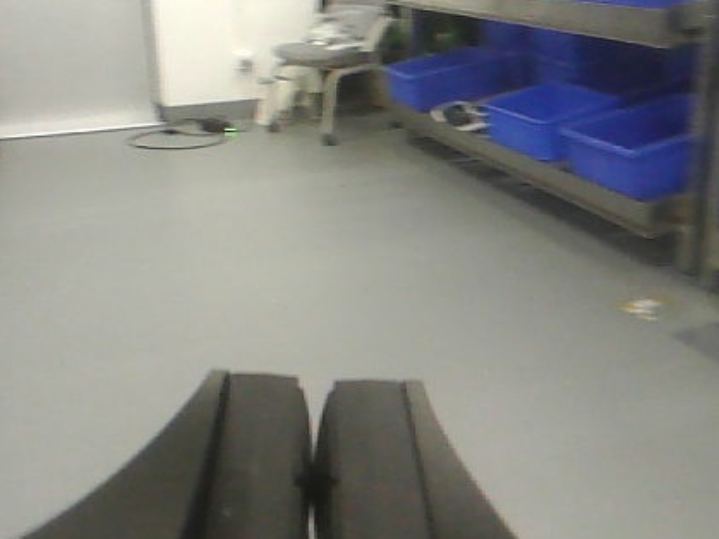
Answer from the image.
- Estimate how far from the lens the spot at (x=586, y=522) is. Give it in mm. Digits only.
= 1532
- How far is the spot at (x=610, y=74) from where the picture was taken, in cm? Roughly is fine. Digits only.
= 297
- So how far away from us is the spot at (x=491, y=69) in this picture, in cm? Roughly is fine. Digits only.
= 349
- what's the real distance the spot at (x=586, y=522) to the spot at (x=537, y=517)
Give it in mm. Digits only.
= 80
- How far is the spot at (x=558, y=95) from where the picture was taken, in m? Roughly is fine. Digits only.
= 3.01
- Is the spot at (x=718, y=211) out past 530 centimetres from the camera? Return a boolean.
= False
